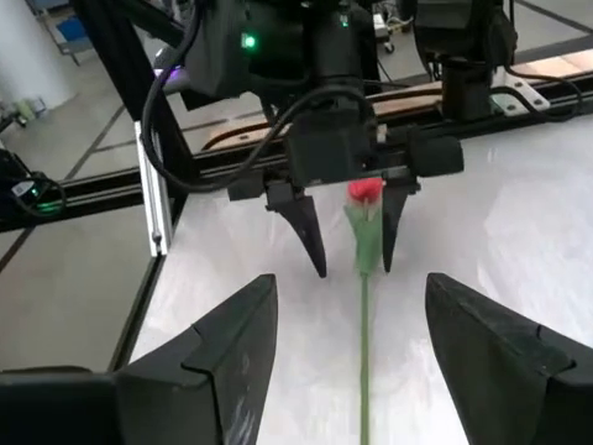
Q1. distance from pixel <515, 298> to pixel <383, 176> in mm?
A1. 135 mm

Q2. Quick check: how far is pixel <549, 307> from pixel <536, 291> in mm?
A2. 15 mm

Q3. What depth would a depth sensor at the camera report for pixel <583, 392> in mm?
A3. 51 mm

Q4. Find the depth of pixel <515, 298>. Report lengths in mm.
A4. 289 mm

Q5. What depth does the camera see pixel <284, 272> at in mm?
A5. 368 mm

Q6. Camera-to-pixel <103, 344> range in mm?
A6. 356 mm

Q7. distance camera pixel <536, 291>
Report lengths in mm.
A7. 289 mm

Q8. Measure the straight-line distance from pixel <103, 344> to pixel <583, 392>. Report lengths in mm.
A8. 379 mm

